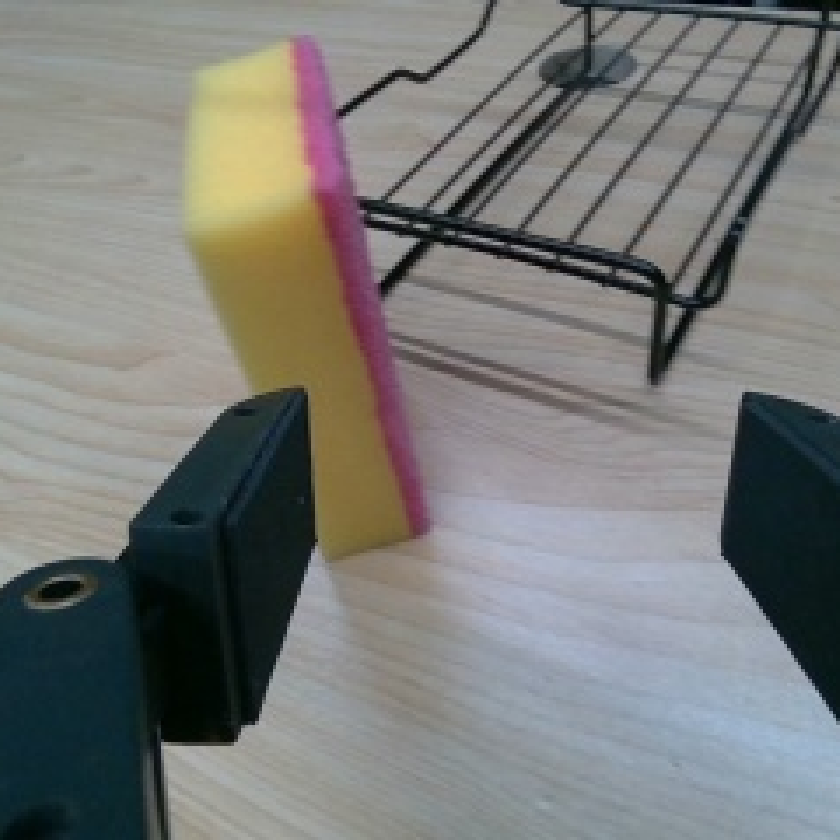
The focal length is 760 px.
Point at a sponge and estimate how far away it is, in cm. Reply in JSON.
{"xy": [288, 278], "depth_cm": 13.9}
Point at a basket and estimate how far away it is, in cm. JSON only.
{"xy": [628, 159], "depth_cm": 32.4}
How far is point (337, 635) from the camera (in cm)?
19.3
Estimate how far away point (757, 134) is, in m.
0.325
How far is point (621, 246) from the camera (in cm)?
28.6
